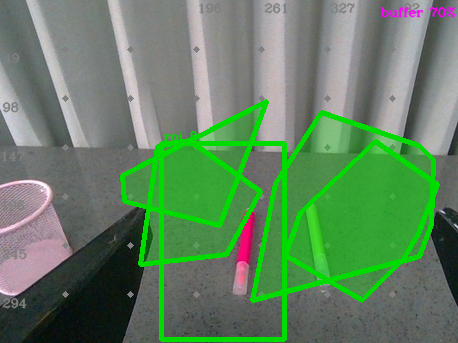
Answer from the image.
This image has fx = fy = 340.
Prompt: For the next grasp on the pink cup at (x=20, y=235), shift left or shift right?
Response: left

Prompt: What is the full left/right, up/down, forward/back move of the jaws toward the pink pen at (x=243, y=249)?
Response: 0.026 m to the left, 0.261 m down and 0.225 m forward

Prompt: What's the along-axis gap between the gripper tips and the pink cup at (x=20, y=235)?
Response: 0.168 m

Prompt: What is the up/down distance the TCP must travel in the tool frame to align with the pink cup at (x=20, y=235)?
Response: 0.181 m down

